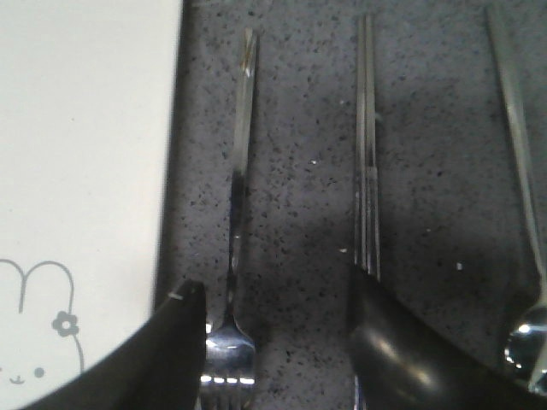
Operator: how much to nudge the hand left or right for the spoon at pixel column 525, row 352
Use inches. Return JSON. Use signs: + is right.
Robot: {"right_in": 4.3}
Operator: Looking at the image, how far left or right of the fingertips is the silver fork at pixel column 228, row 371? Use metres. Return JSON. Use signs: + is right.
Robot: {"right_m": -0.022}
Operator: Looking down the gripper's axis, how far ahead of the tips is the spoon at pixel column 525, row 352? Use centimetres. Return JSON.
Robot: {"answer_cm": 5.5}
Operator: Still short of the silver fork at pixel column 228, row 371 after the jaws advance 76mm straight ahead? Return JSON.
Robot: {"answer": false}
